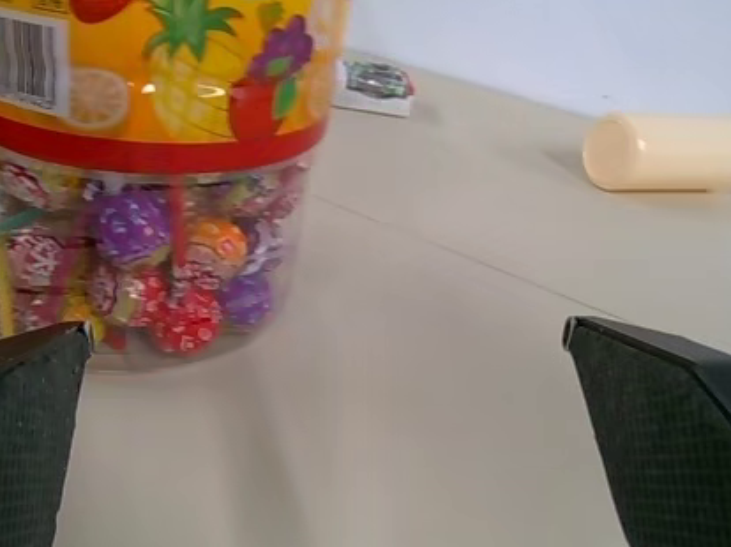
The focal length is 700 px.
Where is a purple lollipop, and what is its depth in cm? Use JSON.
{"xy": [128, 219], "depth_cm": 21.1}
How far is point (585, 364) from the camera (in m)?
0.098
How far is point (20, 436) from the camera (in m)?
0.075
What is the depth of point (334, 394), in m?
0.243
